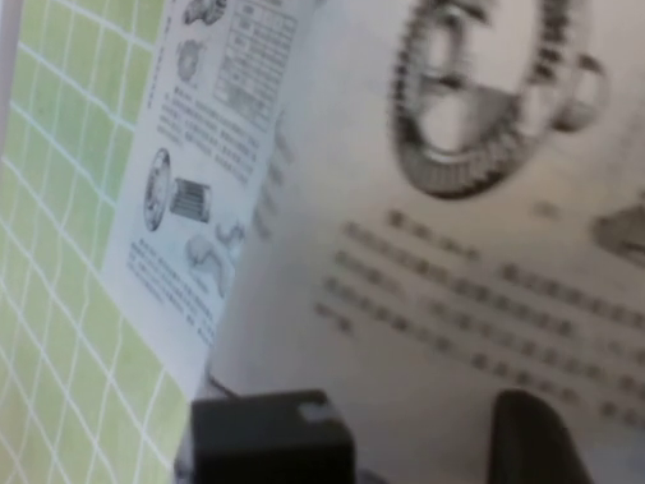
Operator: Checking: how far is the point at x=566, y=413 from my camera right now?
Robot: The camera is 132 mm from the point at x=566, y=413.
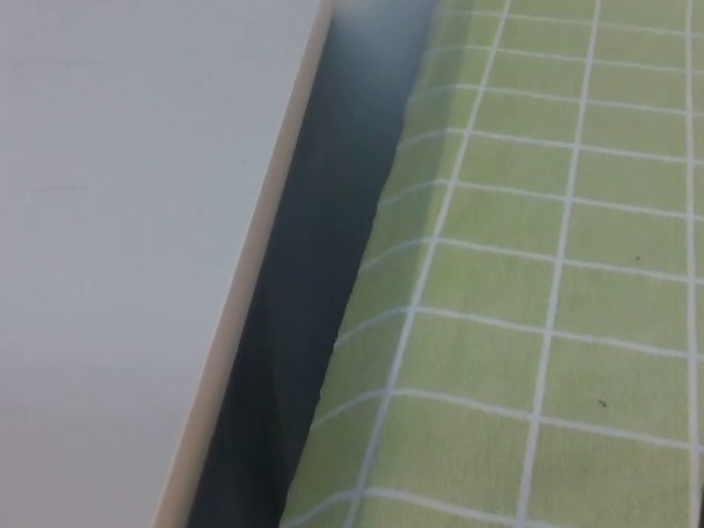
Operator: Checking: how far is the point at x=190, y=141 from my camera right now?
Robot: The camera is 471 mm from the point at x=190, y=141.
